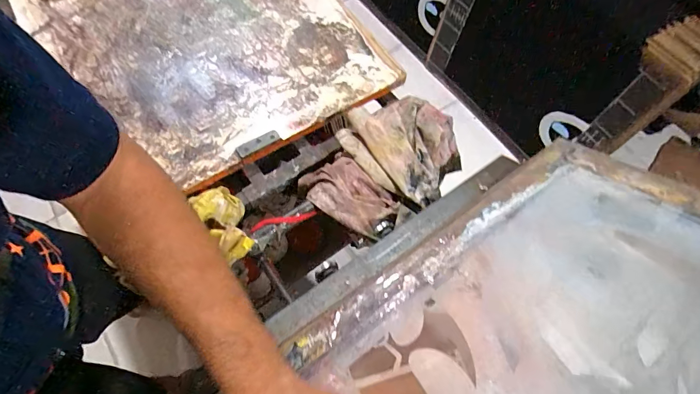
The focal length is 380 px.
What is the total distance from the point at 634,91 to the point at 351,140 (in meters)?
0.947

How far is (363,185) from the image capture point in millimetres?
578

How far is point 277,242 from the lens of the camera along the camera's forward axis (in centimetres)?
57.2

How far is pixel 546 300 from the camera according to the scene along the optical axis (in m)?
0.387

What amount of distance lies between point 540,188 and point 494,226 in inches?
3.33

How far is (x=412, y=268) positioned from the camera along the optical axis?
0.457 metres

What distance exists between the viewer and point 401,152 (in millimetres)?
579

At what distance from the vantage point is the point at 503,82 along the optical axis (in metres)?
1.634

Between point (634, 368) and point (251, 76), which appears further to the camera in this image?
point (251, 76)

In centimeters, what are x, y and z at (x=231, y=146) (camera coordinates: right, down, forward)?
(-20.0, -8.6, 64.5)

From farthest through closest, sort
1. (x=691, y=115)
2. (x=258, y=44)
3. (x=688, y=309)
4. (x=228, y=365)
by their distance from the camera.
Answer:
(x=691, y=115), (x=258, y=44), (x=688, y=309), (x=228, y=365)

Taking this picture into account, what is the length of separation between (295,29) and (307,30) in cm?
2.5

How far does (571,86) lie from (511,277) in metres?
1.389

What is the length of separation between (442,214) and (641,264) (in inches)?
8.51

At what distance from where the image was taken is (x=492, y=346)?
1.208 ft

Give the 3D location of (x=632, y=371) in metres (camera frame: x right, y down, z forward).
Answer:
(0.240, 0.148, 0.324)

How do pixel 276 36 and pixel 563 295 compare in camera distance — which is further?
pixel 276 36

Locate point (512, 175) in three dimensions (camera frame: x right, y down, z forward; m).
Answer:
(0.222, -0.029, 0.521)

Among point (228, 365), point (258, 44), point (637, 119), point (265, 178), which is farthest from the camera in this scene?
point (637, 119)

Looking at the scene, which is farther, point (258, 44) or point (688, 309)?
point (258, 44)

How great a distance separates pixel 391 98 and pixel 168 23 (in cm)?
46.5

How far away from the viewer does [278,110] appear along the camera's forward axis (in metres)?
0.678

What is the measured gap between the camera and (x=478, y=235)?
0.466 m
